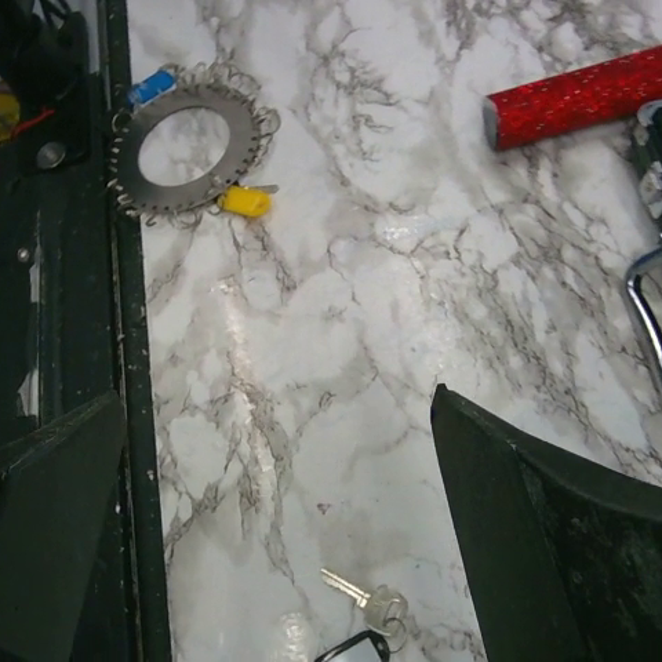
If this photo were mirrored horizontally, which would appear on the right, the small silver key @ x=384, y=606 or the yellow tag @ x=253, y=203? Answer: The yellow tag.
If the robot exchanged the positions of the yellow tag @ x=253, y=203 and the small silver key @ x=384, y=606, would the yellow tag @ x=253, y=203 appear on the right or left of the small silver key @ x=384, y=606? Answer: Right.
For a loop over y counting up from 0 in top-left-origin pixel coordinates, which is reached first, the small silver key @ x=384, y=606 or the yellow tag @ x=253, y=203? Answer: The yellow tag.
